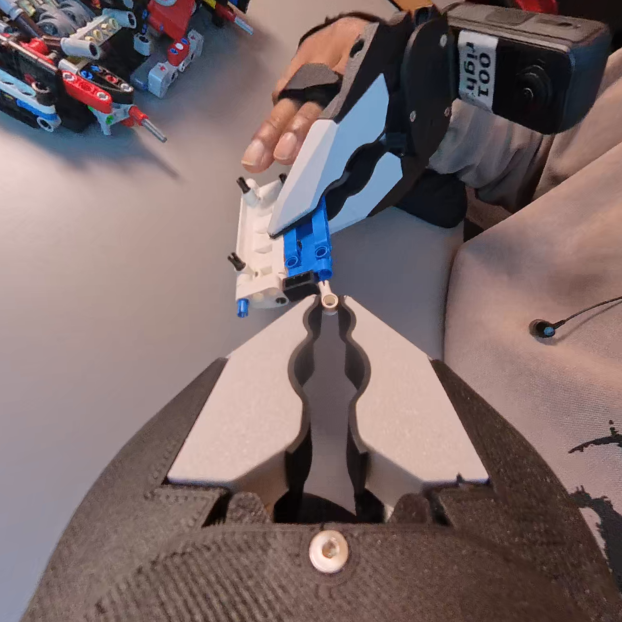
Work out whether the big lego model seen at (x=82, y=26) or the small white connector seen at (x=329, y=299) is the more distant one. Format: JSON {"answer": "big lego model"}
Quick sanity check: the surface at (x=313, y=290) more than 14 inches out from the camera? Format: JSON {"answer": false}
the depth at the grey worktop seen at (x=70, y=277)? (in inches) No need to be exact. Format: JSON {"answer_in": 7}
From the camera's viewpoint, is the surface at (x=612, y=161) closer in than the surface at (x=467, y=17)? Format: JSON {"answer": false}
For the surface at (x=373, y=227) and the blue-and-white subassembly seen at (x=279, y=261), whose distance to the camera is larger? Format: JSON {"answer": "surface at (x=373, y=227)"}
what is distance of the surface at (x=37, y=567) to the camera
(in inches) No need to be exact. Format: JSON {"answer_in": 5}
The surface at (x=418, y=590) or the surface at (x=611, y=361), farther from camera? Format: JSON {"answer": "surface at (x=611, y=361)"}
